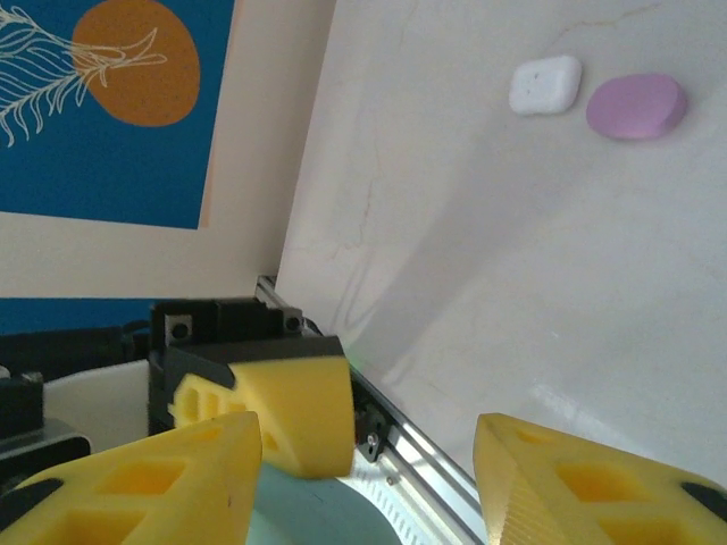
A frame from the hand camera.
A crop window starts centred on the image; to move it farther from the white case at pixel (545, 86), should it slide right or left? left
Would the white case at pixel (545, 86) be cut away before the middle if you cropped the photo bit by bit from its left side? no
